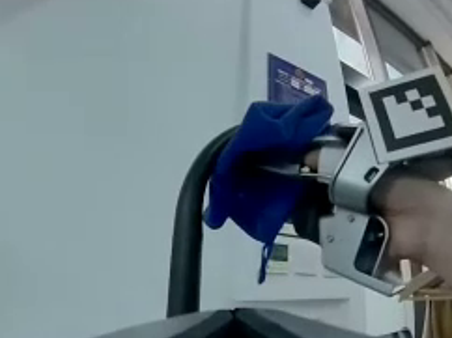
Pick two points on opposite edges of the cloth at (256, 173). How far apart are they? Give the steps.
True size ≈ 7.7 cm
Edges: (219, 157), (301, 194)
Size in the image = √((301 − 219)² + (194 − 157)²) = 90 px
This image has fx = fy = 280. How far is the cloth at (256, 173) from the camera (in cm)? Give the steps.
Distance = focal length × true size ÷ size in the image = 280 × 7.7 ÷ 90 = 24.0 cm
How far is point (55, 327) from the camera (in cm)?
49.6
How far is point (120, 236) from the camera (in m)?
0.62
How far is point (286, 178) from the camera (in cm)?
24.0
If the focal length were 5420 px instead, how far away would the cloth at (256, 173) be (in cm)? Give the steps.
Distance = focal length × true size ÷ size in the image = 5420 × 7.7 ÷ 90 = 463.7 cm
